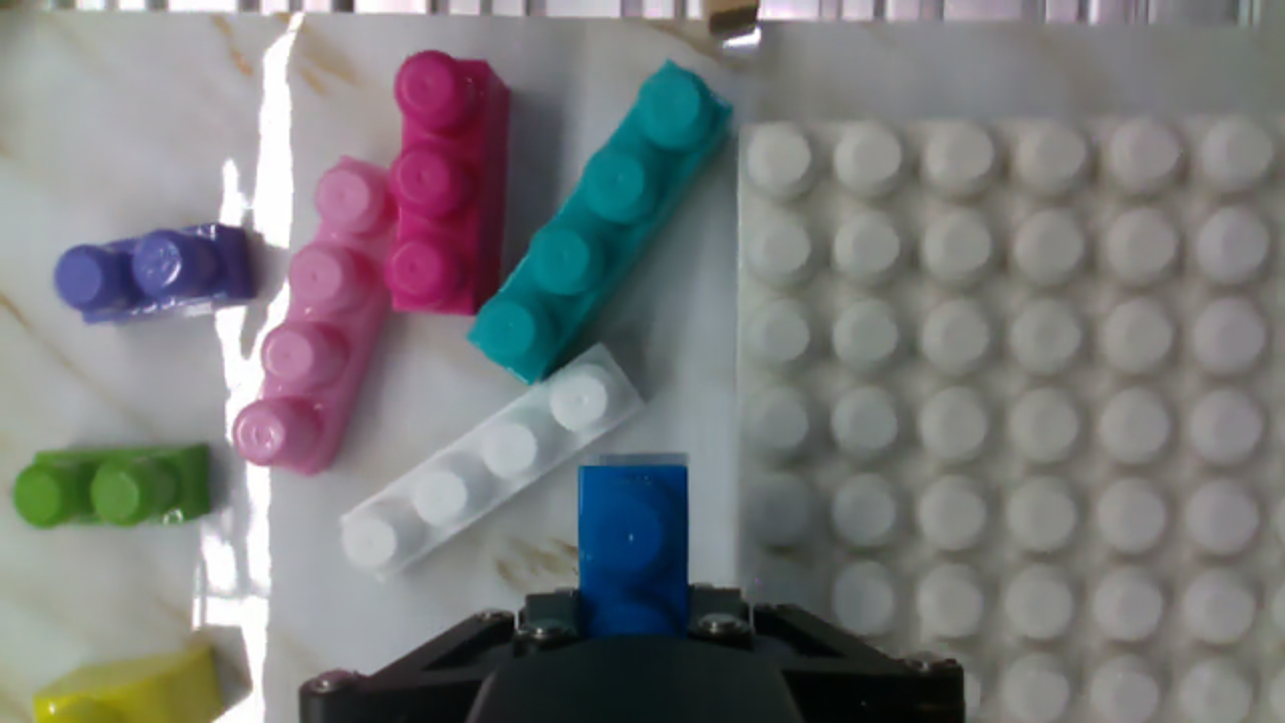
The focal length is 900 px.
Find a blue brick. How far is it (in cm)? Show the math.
Pixel: (667, 139)
Endpoints: (502, 365), (704, 84)
Apparent size = √((704 − 502)² + (365 − 84)²) = 346 px
Physical size ≈ 12.0 cm
Depth = focal length × physical size / apparent size = 900 × 12.0 / 346 = 31.2 cm
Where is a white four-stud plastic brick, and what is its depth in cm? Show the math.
Pixel: (569, 410)
Endpoints: (465, 434), (508, 497)
Apparent size = √((508 − 465)² + (497 − 434)²) = 76 px
Physical size ≈ 3.0 cm
Depth = focal length × physical size / apparent size = 900 × 3.0 / 76 = 35.5 cm
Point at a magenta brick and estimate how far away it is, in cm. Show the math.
Pixel: (448, 177)
Endpoints: (440, 311), (455, 58)
Apparent size = √((455 − 440)² + (311 − 58)²) = 253 px
Physical size ≈ 8.9 cm
Depth = focal length × physical size / apparent size = 900 × 8.9 / 253 = 31.7 cm
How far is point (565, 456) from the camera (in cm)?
35.6
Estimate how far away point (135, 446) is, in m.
0.378
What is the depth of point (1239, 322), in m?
0.320
